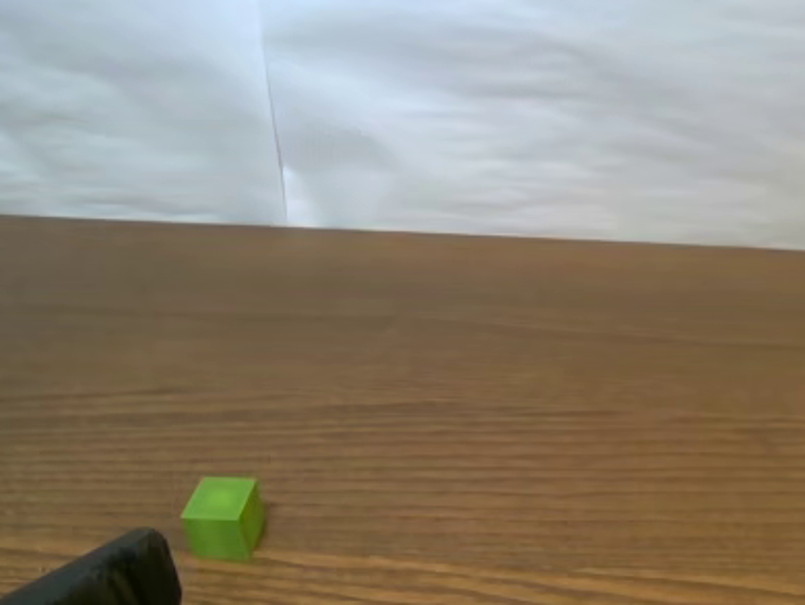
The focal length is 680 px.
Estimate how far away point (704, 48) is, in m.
0.545
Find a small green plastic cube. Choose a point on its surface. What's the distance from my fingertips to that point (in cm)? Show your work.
Where the fingertips would meet: pixel (500, 572), depth ≈ 9.9 cm
Small green plastic cube: pixel (223, 511), depth ≈ 30.1 cm
Ahead = object depth − fingertip depth = 30.1 − 9.9 = 20.2 cm
Right of the fingertips ≈ -12.3 cm
Down from the fingertips ≈ 3.5 cm
Distance = √(ahead² + right² + down²) = √(20.2² + (-12.3)² + 3.5²) = 23.9 cm
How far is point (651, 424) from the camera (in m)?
0.404
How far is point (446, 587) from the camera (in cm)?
30.2
